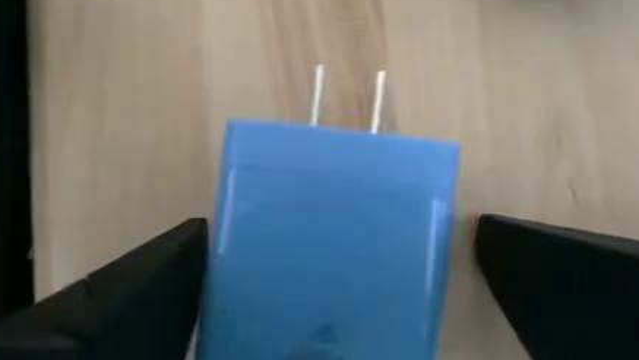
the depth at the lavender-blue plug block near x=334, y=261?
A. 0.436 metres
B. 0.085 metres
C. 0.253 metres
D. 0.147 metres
B
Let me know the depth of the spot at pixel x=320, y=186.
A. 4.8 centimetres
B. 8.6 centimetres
B
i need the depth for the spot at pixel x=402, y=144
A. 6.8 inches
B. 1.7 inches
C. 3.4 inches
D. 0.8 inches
C
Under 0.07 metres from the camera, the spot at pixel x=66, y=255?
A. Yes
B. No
B
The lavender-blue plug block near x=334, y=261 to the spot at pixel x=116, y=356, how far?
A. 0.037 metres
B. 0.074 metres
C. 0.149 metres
A
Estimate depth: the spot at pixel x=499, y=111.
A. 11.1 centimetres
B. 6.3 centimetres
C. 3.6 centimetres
A
